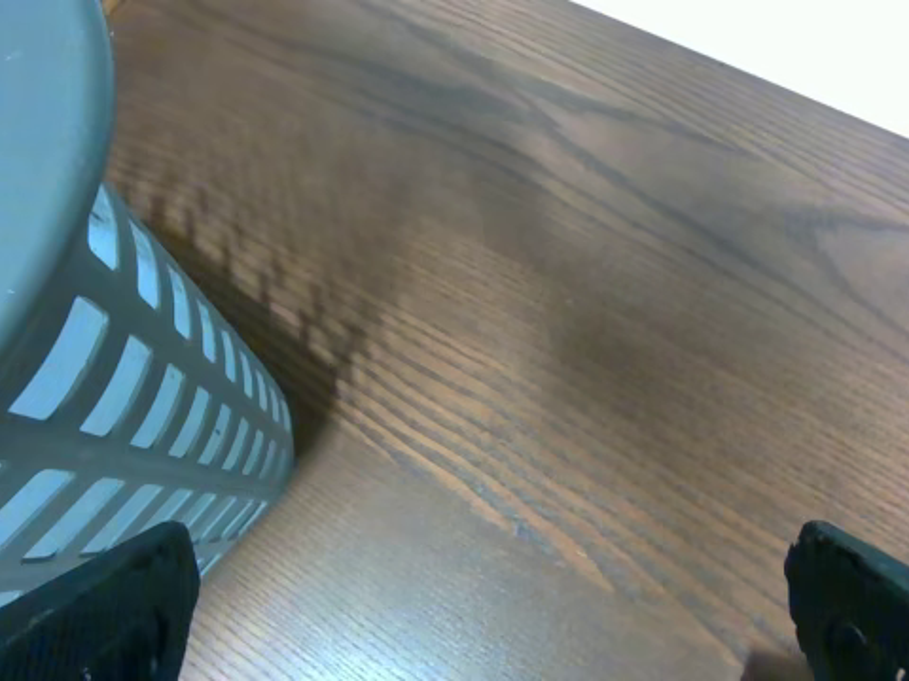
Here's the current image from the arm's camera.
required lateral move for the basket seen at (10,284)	Left.
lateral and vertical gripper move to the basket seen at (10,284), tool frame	Left by 8 centimeters, up by 4 centimeters.
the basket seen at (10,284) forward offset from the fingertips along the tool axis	2 centimeters.
